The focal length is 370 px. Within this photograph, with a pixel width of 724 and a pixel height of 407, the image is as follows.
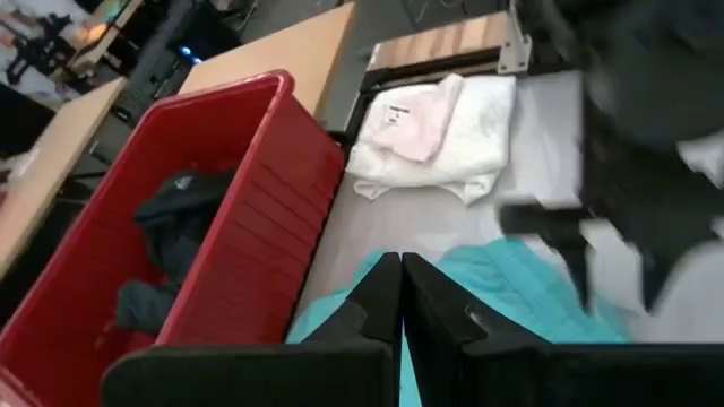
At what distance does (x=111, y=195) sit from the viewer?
73.3cm

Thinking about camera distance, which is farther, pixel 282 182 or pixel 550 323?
pixel 282 182

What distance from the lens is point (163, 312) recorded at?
55.1 cm

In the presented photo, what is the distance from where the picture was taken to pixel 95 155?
7.308 feet

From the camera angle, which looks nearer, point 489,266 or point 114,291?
point 489,266

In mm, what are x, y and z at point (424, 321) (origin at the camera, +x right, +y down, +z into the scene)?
(12, 24, 76)

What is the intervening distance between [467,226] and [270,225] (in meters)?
0.289

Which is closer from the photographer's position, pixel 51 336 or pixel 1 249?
pixel 51 336

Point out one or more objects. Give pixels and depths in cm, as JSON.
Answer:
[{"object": "bin", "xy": [244, 226], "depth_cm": 48.8}, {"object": "shirt", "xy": [510, 282], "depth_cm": 43.1}]

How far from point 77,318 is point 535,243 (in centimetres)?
81.2

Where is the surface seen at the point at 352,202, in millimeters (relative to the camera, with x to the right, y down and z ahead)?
(-24, -8, 682)

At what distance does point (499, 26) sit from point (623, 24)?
56.3cm

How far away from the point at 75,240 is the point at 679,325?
0.927 meters

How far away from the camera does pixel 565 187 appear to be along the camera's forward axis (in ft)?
1.630

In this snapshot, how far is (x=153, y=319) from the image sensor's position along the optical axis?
0.562 m

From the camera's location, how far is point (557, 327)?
0.392 m

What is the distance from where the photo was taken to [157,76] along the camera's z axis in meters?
3.495

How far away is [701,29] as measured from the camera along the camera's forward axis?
0.595 ft
